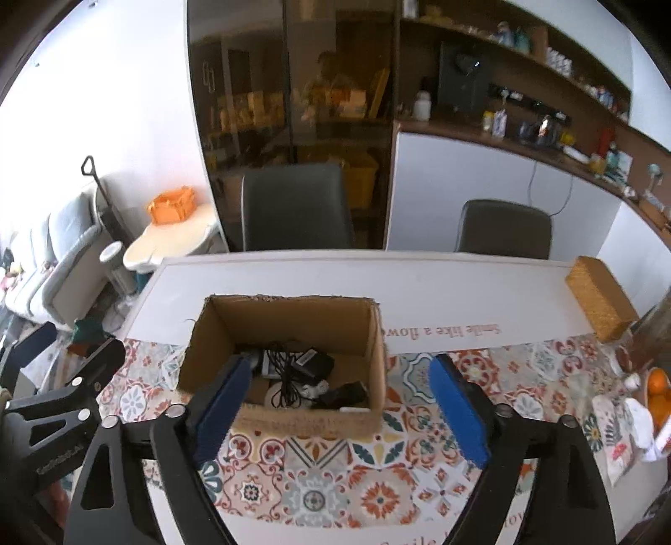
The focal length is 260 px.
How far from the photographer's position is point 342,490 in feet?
0.91

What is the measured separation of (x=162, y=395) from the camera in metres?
0.36

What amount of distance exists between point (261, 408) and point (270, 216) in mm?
770

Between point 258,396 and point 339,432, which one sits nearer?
point 339,432

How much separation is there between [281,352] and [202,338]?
0.14 m

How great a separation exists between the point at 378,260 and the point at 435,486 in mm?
499

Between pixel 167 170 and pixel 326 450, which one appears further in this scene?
pixel 167 170

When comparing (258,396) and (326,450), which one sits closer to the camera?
(326,450)

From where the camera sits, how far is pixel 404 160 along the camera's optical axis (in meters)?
0.88

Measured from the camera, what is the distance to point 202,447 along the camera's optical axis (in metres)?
0.06

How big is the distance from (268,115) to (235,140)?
0.19 meters

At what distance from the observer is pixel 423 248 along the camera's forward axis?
45.37 inches

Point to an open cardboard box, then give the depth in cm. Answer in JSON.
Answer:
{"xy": [289, 319], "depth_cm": 35.4}

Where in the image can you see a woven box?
(600, 298)

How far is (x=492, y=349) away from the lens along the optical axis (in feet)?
1.42

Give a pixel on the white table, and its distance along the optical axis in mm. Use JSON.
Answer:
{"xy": [420, 285], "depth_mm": 557}

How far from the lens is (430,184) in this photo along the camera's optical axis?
934mm

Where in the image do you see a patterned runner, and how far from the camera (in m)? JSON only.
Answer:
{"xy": [336, 474], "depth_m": 0.294}

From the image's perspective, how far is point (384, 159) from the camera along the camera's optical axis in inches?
40.03

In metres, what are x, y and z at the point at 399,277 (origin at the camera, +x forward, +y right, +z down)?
(0.578, 0.135, -0.025)

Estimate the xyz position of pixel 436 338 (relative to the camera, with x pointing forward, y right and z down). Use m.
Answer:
(0.457, 0.182, 0.094)
